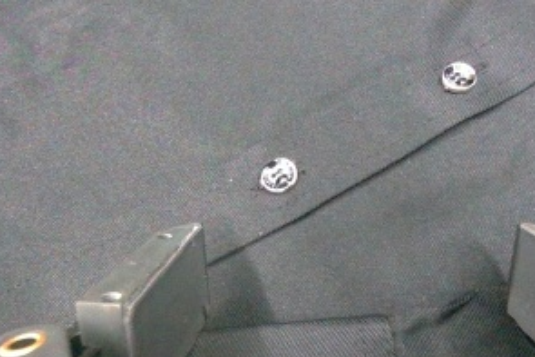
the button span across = 1.1cm
